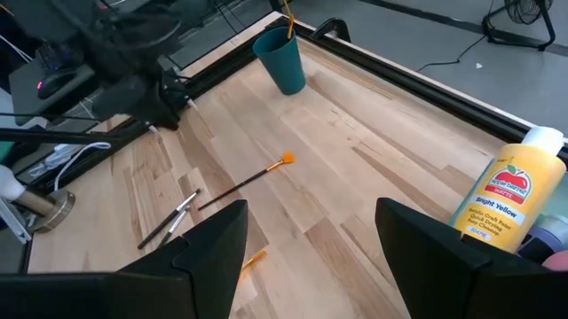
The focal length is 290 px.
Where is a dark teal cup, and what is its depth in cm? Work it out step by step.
Position in the image: (283, 54)
Opposite edges: (266, 31), (304, 86)
Size in pixels = sqrt((304 - 266)^2 + (86 - 31)^2) = 67 px
Real size ≈ 12.4 cm
Distance from the camera = focal length * real size / size in pixels = 290 * 12.4 / 67 = 53.7 cm
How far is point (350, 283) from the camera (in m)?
0.324
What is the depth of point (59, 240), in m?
0.544
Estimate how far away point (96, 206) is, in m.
0.571
